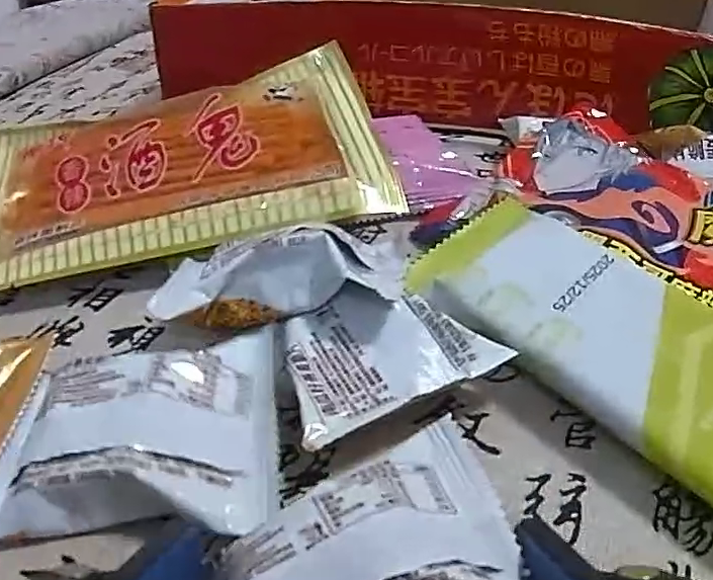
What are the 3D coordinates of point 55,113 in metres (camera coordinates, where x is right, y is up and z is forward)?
(-0.186, 0.112, 0.434)

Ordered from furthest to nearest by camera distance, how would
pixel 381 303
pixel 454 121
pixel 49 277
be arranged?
pixel 454 121 > pixel 49 277 > pixel 381 303

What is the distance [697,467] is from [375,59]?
0.821ft

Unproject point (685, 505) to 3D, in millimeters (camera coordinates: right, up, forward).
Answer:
(80, -51, 164)

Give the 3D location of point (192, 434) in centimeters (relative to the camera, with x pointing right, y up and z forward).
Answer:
(-3.7, -3.2, 16.5)

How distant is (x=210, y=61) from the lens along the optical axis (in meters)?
0.37

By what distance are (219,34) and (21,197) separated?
0.14 metres

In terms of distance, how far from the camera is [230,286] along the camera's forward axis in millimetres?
205

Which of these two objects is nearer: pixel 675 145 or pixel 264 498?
pixel 264 498

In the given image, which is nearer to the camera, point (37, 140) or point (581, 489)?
point (581, 489)

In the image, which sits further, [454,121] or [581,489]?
[454,121]

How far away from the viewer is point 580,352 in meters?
0.18

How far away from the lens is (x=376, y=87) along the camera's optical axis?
35.2 cm

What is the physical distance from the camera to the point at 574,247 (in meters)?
0.21

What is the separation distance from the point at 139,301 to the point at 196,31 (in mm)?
175

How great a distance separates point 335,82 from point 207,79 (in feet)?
0.37

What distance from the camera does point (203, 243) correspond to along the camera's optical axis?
248 mm

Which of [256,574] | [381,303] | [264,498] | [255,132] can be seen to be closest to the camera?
[256,574]

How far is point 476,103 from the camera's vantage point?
34.4 cm

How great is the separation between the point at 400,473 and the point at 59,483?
0.08 meters

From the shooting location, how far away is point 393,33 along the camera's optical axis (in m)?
0.33

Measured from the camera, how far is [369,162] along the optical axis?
0.26 m
